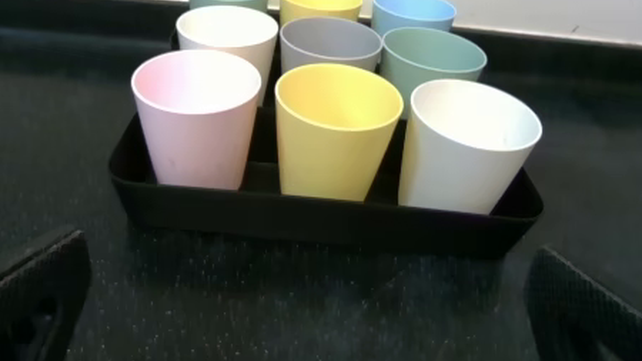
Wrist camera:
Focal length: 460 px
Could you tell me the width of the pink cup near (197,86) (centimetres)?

7 centimetres

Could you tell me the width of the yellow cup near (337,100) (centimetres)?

7 centimetres

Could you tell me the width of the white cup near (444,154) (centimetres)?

7 centimetres

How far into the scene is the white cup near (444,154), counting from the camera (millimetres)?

257 millimetres

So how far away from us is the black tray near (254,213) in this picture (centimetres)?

28 centimetres

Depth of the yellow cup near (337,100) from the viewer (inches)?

12 inches

